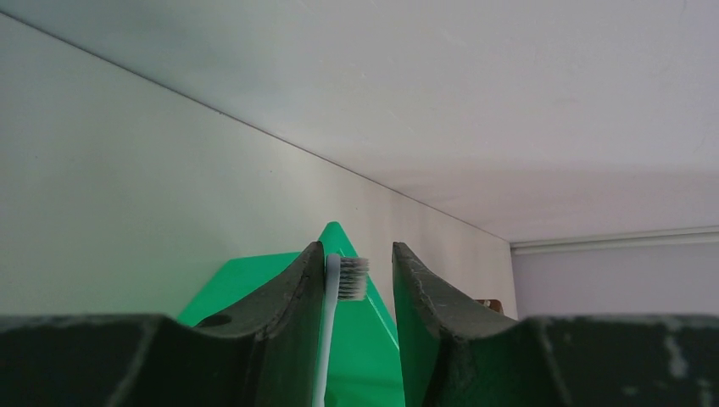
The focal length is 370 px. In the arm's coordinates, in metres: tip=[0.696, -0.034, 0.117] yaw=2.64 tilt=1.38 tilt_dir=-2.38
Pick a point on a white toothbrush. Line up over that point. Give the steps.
White toothbrush: pixel (345, 269)
Going straight down, the gripper lands at: (230, 266)
Offset right in the picture ≈ -0.020 m, after correcting for the viewing angle (in raw pixels, the point is right of the landing spot)
Offset up in the picture ≈ -0.012 m
Picture right, in the arm's axes = (cos(yaw), sin(yaw)) = (cos(2.64), sin(2.64)) = (-0.877, 0.481)
Picture up, in the arm's axes = (-sin(yaw), cos(yaw)) = (-0.481, -0.877)
Move = offset right × picture right + offset up × picture up = -0.020 × (-0.877, 0.481) + (-0.012) × (-0.481, -0.877) = (0.023, 0.001) m
New position = tip + move = (0.696, -0.034) + (0.023, 0.001) = (0.719, -0.033) m
Length of the move = √(0.023² + 0.001²) = 0.023 m
Lined up to begin with (within 0.02 m)? 0.023 ≥ 0.02, so no
